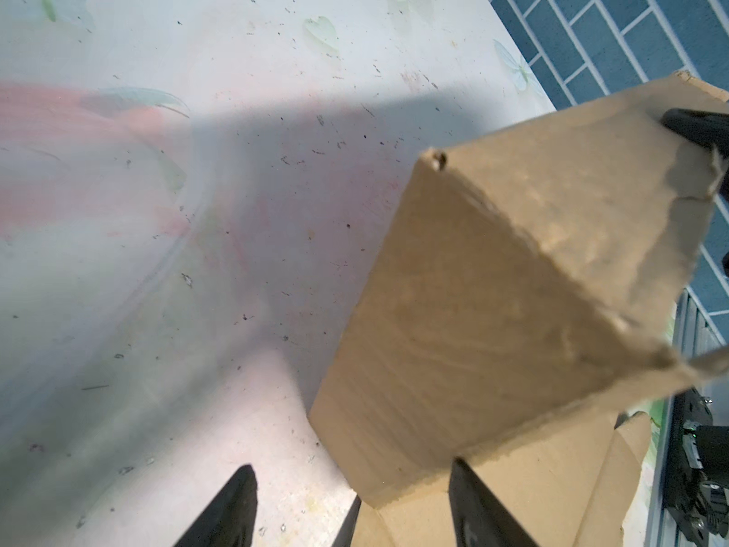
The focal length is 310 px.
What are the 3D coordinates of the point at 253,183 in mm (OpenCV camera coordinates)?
(-77, -56, 211)

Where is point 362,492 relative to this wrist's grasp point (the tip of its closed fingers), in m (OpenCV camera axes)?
(0.004, 0.054, 0.071)

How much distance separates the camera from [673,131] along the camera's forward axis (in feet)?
0.443

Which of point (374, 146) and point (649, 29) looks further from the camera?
point (649, 29)

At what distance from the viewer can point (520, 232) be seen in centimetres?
5.9

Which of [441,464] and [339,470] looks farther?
[339,470]

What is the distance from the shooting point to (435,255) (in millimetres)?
72

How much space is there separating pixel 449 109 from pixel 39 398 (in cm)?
40.9

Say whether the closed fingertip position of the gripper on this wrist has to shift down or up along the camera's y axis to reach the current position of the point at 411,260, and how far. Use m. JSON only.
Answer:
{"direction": "up", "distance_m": 0.061}

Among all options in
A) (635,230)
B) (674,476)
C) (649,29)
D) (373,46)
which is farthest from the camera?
(649,29)

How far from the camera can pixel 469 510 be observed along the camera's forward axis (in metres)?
0.072

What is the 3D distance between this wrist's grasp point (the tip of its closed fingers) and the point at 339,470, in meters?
0.098

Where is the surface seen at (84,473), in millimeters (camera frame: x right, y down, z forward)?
(-122, 81, 121)

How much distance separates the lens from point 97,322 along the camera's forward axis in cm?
14.2

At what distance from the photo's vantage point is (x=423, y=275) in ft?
0.253

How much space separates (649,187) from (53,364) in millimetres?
231

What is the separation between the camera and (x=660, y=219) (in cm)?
8.1

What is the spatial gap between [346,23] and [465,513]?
384 millimetres

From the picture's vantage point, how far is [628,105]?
0.140 m

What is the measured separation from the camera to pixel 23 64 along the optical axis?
0.543ft

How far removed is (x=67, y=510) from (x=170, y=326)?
8.1 centimetres

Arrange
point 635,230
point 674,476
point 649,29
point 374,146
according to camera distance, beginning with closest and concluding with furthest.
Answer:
point 635,230
point 374,146
point 674,476
point 649,29

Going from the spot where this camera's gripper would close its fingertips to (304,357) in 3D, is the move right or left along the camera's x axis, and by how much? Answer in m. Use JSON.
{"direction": "left", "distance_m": 0.033}

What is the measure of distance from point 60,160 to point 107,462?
14.5cm

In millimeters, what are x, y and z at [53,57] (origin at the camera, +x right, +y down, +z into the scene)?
(-175, -113, 174)

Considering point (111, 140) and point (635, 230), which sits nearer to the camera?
point (635, 230)
